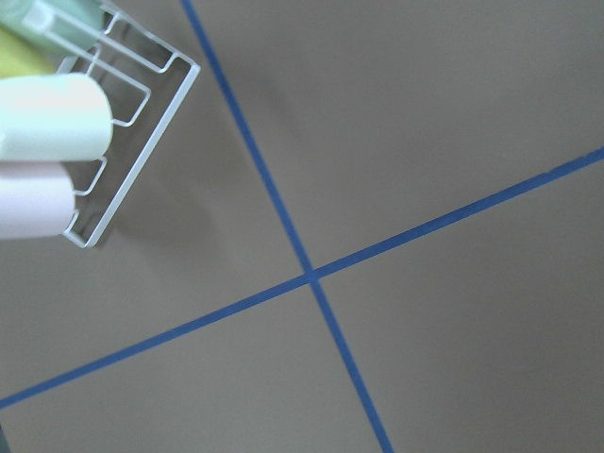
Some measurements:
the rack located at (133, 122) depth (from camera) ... 449 millimeters
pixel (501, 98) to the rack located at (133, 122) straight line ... 356 millimeters
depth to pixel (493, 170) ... 396 millimeters
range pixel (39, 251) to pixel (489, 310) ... 466 millimeters
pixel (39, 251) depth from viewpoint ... 479 millimeters
